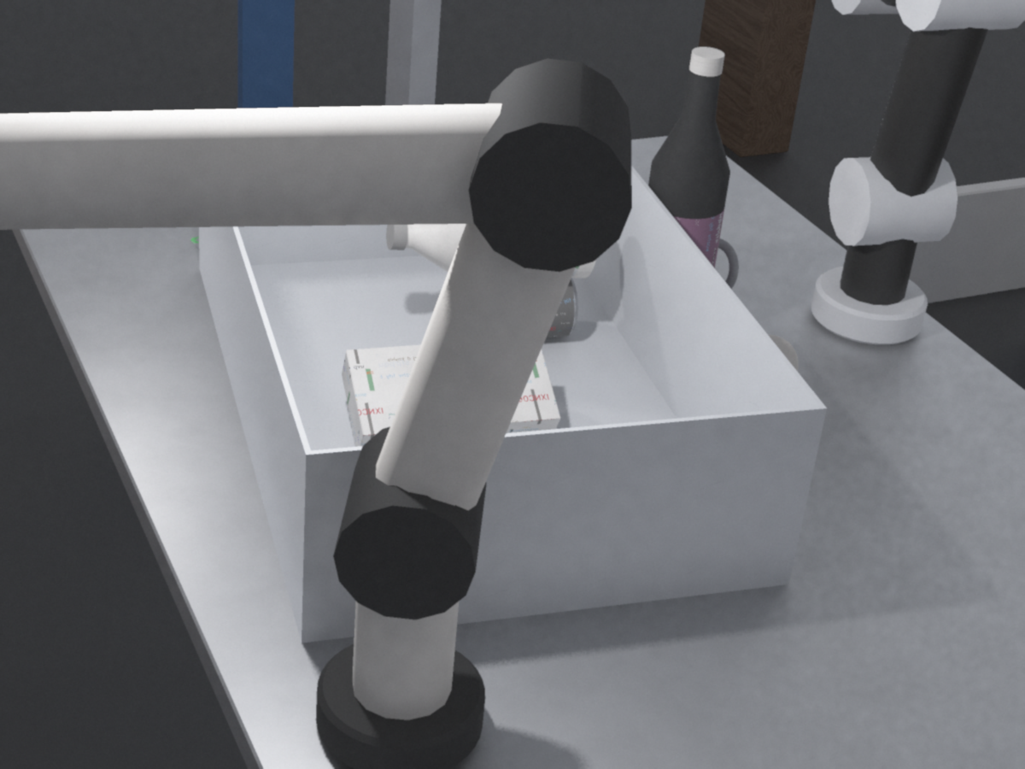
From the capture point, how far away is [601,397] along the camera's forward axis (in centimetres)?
158.5

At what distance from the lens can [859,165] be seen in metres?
1.659

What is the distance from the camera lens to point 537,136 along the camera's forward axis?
0.903m

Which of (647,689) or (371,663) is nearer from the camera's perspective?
(371,663)

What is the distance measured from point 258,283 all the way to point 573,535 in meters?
0.581

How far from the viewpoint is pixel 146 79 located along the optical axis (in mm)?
4569

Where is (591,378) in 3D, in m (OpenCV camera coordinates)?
(0.076, -0.006, 1.614)

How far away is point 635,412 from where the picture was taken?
1.568 m

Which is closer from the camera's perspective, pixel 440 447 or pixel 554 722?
pixel 440 447

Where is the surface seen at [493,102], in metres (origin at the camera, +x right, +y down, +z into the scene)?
(-0.011, -0.164, 0.975)

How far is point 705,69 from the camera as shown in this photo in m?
1.539

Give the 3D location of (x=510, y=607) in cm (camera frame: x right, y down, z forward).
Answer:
(-0.2, 17.2, 129.7)

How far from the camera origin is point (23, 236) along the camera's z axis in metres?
1.773

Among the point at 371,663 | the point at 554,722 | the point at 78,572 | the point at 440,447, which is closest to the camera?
the point at 440,447

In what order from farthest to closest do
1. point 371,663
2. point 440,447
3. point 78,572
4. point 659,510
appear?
1. point 78,572
2. point 659,510
3. point 371,663
4. point 440,447

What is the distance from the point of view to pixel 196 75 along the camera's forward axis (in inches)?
182.10

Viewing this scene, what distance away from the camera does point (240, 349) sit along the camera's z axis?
1.470 m

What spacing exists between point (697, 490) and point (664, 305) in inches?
12.83

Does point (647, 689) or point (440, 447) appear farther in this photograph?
point (647, 689)

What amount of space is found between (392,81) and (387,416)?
2.496 m

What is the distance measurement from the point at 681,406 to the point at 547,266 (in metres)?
0.630

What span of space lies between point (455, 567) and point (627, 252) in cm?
66.5

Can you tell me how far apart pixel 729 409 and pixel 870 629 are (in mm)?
229
